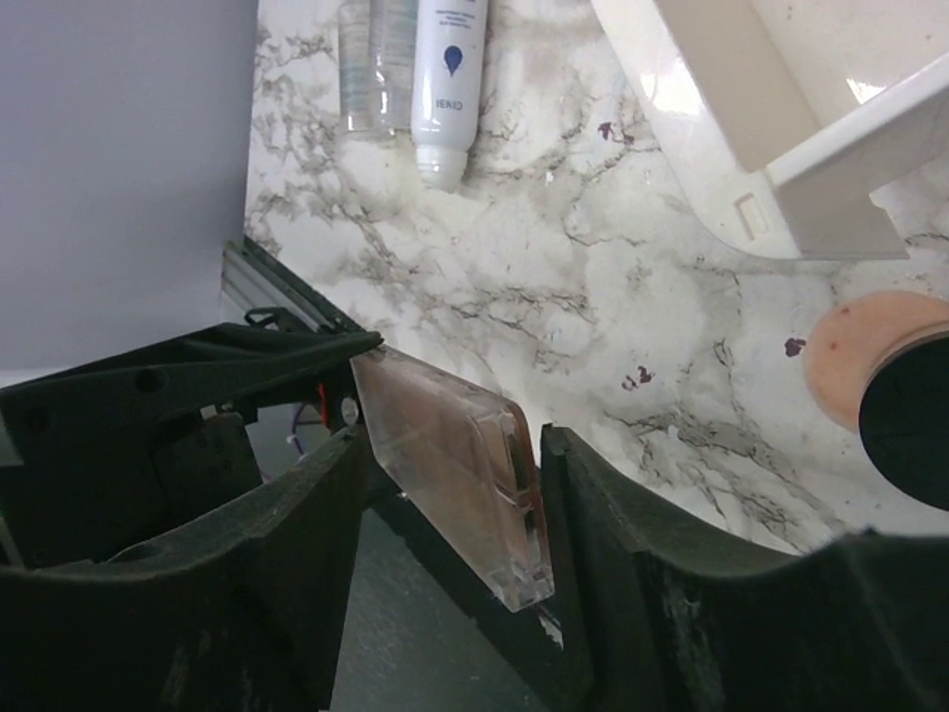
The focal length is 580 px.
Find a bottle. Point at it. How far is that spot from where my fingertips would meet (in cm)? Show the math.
Where the fingertips would meet: at (456, 436), depth ≈ 14.9 cm
Bottle: at (450, 43), depth ≈ 35.5 cm
Ahead = object depth - fingertip depth = 35.5 - 14.9 = 20.6 cm
Right of the fingertips ≈ -1.2 cm
Down from the fingertips ≈ -21.4 cm
Distance = sqrt(ahead^2 + right^2 + down^2) = sqrt(20.6^2 + (-1.2)^2 + (-21.4)^2) = 29.7 cm
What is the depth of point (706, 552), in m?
0.068
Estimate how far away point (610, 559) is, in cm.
7.2
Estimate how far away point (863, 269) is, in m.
0.234
